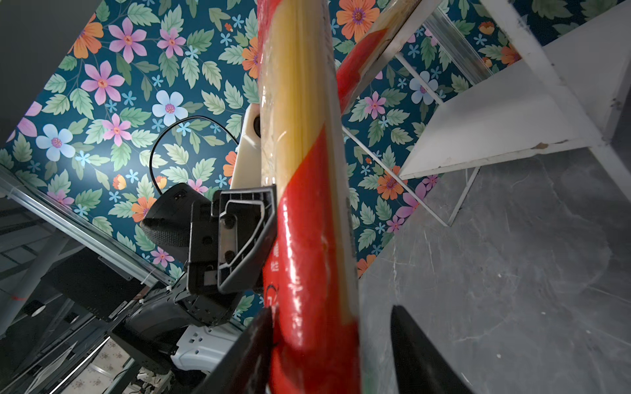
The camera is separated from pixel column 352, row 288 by 8 cm.
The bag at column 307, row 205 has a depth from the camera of 8 cm.
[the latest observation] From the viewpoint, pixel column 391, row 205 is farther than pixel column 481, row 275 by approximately 35 cm.
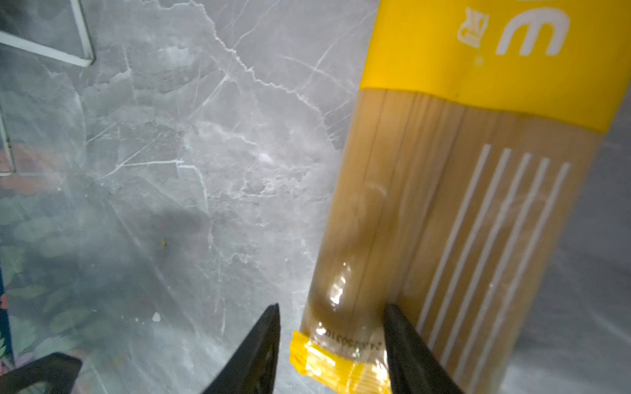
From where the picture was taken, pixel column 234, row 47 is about 14 cm away.
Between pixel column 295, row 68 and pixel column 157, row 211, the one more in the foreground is pixel column 295, row 68.
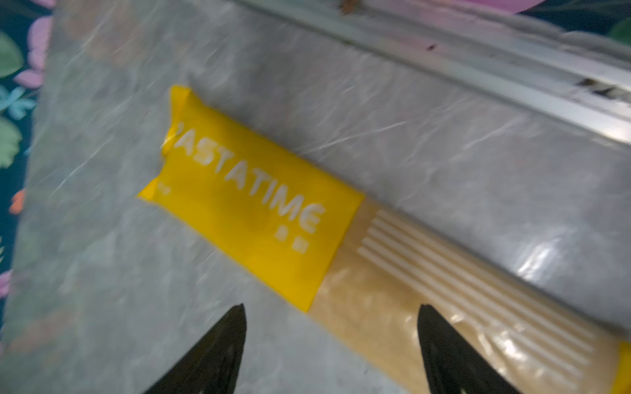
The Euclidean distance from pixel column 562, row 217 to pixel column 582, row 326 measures 5 cm.
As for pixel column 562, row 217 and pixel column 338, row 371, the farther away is pixel column 338, row 371.
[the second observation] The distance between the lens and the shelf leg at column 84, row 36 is 21 cm.
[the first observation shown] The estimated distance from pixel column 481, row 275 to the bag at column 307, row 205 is 40 cm.
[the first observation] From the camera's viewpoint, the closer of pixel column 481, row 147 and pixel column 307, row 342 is pixel column 307, row 342.
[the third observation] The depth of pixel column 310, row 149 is 16 cm.
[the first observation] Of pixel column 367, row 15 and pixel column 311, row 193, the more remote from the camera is pixel column 367, row 15.
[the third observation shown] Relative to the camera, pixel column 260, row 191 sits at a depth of 14 cm.
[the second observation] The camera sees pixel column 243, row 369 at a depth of 6 cm.
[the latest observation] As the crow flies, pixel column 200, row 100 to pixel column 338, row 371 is 22 cm.
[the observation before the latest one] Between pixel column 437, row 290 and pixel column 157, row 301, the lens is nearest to pixel column 437, row 290.
